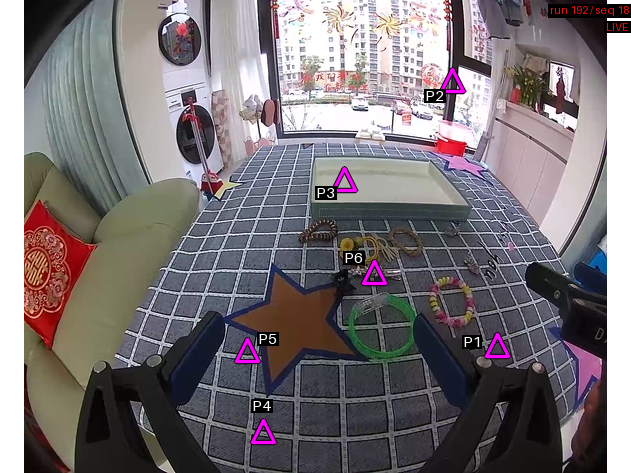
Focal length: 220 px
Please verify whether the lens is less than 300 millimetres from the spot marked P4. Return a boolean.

True

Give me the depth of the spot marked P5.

The distance from the camera to the spot marked P5 comes out to 207 millimetres.

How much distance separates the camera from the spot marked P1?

From where the picture was taken, the spot marked P1 is about 184 millimetres away.

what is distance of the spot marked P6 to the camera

Relative to the camera, the spot marked P6 sits at a depth of 271 millimetres.

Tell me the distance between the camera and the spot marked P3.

The depth at the spot marked P3 is 456 millimetres.

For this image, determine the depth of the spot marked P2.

The spot marked P2 sits 1403 millimetres from the camera.

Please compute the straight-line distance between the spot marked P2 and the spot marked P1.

The distance of the spot marked P2 from the spot marked P1 is about 2374 millimetres.

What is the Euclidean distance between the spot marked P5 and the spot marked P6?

Straight-line distance, the spot marked P5 to the spot marked P6: 173 millimetres.

